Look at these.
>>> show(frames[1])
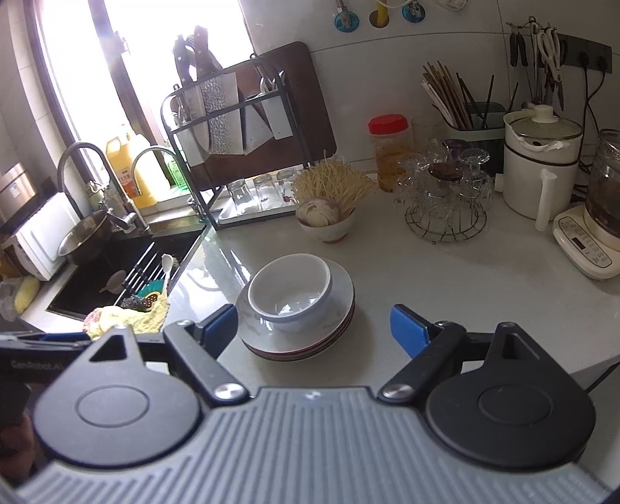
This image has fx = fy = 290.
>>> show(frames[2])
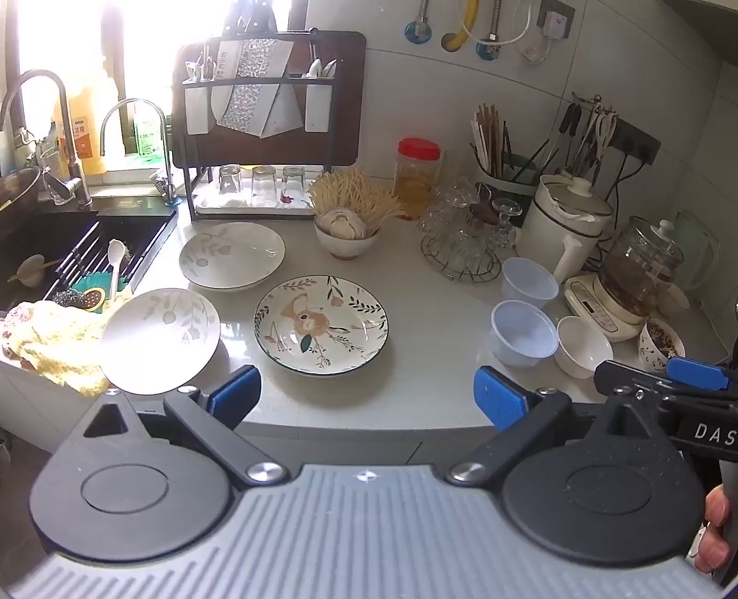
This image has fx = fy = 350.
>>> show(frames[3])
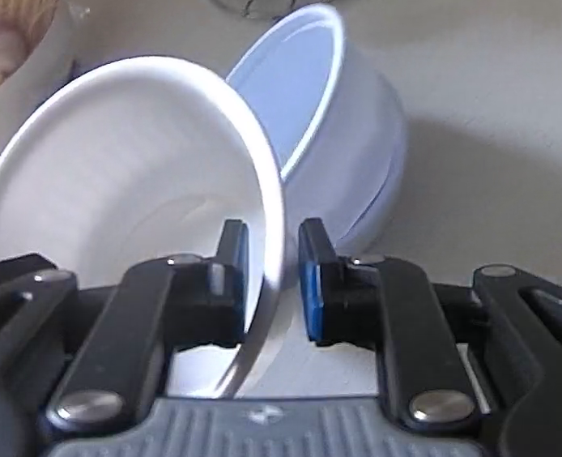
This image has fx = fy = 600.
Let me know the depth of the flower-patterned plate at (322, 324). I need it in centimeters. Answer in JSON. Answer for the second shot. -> {"result_cm": 48.6}
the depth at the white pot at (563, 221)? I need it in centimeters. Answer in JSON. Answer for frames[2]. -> {"result_cm": 58.0}
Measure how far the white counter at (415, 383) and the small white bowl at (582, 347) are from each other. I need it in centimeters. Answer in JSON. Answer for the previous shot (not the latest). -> {"result_cm": 32.3}
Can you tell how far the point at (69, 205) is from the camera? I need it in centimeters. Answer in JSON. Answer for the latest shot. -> {"result_cm": 18.1}
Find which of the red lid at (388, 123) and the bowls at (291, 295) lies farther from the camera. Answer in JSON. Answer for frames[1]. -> {"result": "red lid"}
